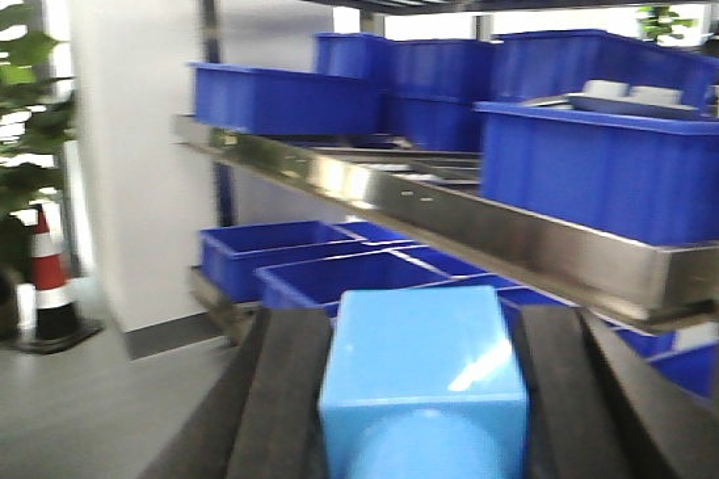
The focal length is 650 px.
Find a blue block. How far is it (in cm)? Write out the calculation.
Location: (427, 423)
Opposite edges: (320, 400), (526, 400)
Apparent span = 526 − 320 = 206 px
Actual span ≈ 2.8 cm
Depth = focal length × actual span / apparent span = 650 × 2.8 / 206 = 8.8 cm
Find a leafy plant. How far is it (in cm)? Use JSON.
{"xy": [36, 121], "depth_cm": 251.5}
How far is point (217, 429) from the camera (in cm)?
8.3
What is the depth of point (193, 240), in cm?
236.9
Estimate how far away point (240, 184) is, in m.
2.417
